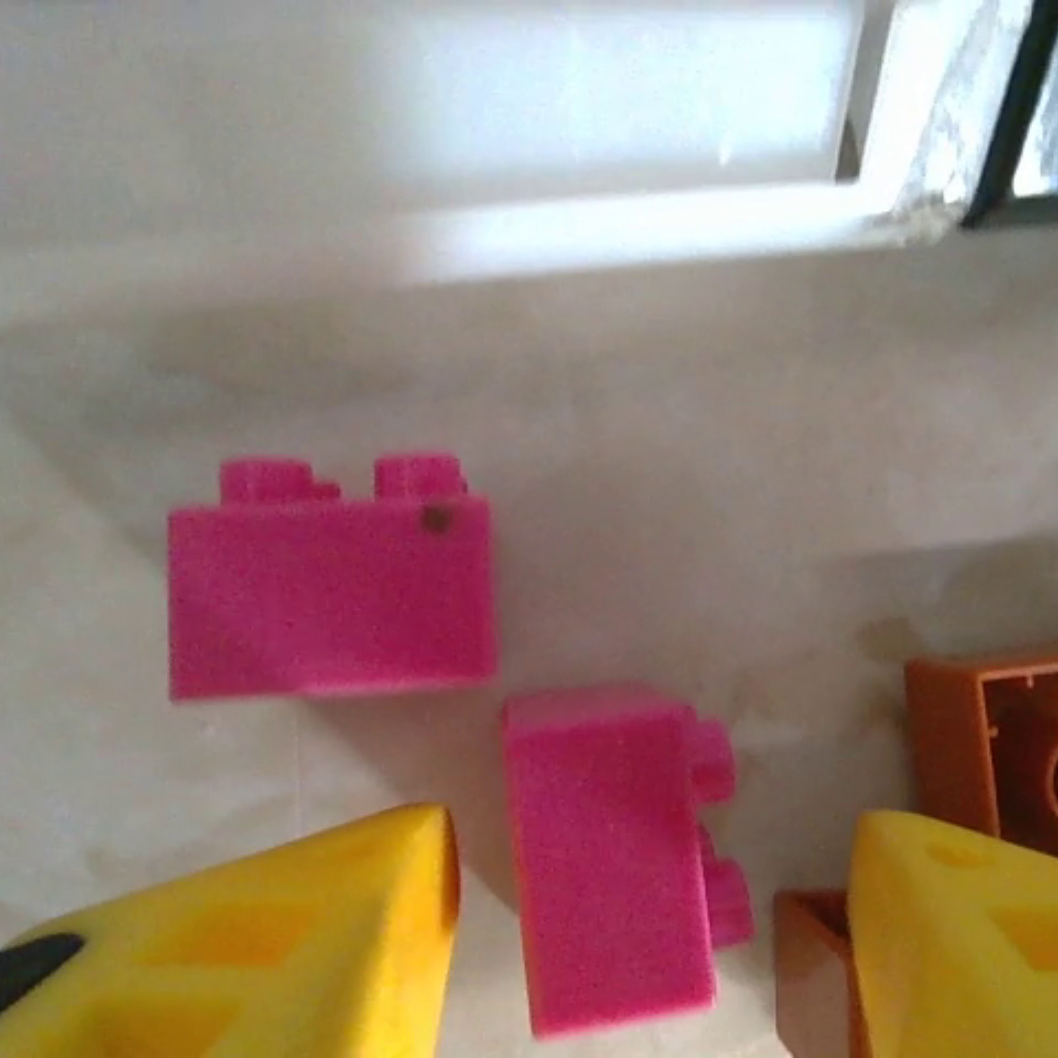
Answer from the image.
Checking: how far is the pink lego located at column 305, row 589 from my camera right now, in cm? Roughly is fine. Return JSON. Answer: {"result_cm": 9}
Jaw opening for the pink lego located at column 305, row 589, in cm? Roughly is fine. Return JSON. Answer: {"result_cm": 3}
